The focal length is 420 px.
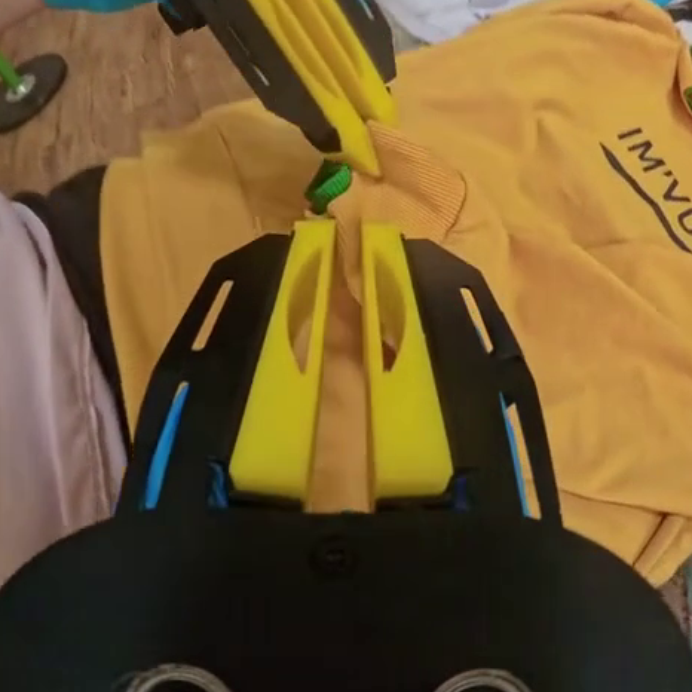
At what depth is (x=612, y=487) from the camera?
24.6cm

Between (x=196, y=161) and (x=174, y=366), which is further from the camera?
(x=196, y=161)

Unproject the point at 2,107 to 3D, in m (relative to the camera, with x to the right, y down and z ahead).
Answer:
(-1.419, -0.863, 1.145)

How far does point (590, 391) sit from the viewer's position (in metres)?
0.270

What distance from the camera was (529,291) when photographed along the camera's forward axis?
28.7 centimetres

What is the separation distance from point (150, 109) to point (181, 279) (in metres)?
1.292

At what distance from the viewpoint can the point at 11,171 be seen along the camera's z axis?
112.5cm

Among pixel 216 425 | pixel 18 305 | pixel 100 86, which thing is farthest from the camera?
pixel 100 86

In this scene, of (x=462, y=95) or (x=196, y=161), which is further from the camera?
(x=462, y=95)

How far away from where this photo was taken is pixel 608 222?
29.1 cm

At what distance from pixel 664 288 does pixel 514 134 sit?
18.1 cm

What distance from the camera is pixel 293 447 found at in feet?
0.232

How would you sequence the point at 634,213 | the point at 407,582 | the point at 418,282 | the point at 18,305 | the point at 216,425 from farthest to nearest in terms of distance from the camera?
the point at 634,213 → the point at 18,305 → the point at 418,282 → the point at 216,425 → the point at 407,582

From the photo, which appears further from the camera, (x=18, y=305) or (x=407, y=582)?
(x=18, y=305)

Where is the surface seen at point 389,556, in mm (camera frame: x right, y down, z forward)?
(6, 28, 54)

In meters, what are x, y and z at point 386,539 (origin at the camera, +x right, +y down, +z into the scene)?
(0.006, 0.027, 0.056)

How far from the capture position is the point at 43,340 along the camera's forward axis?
0.571ft

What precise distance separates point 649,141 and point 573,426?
292 mm

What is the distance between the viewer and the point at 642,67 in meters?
0.312

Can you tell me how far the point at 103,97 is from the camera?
1.159m

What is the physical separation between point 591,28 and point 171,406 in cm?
47.5

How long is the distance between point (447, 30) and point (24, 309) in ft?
1.588

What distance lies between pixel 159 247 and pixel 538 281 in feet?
0.846
